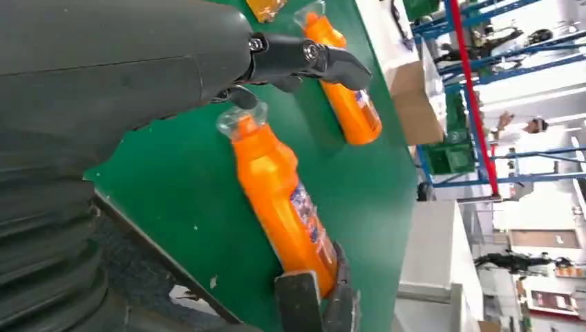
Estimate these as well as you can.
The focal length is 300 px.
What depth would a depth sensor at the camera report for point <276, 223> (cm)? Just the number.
38.6
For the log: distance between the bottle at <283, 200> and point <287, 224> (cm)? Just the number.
3.1
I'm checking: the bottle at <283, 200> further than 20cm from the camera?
yes
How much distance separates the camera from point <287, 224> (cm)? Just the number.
38.5
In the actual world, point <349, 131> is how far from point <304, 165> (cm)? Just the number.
15.5
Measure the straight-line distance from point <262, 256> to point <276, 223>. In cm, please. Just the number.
7.6
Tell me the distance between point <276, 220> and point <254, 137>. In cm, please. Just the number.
11.0
